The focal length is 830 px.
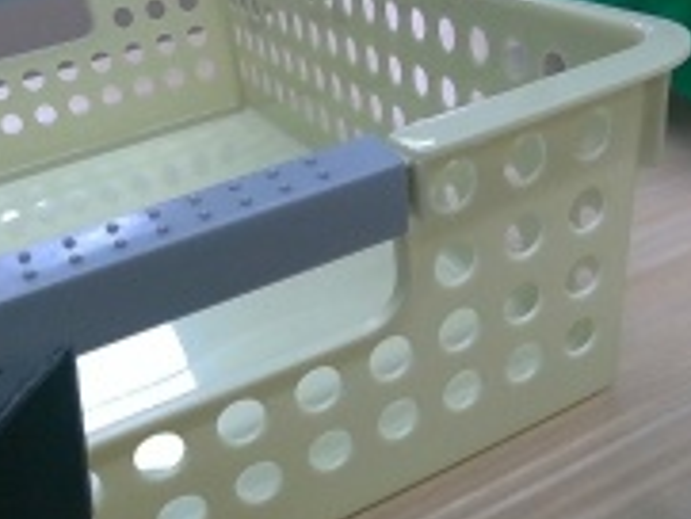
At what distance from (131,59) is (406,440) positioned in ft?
0.884

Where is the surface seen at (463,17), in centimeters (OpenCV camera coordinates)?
(3.0, -6.0, 21.2)

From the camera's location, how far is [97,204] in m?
0.333

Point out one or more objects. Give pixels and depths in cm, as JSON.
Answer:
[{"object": "pale yellow basket", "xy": [513, 108], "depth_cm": 13.2}]

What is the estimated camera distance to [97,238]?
0.112 metres

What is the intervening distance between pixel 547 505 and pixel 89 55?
0.291 metres

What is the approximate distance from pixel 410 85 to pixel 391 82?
0.036ft

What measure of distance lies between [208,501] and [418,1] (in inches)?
5.81

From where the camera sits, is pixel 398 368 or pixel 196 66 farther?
pixel 196 66

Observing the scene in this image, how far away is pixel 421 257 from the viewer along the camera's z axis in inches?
5.70

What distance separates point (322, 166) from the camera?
0.398ft

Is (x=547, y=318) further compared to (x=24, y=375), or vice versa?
(x=547, y=318)

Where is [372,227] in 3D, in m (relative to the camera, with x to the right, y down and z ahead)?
(0.004, -0.005, 0.123)

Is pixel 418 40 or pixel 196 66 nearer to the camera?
pixel 418 40

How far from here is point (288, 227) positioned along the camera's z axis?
117 millimetres

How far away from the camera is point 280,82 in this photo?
0.348 m

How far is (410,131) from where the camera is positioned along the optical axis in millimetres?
126

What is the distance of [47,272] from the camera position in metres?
0.107
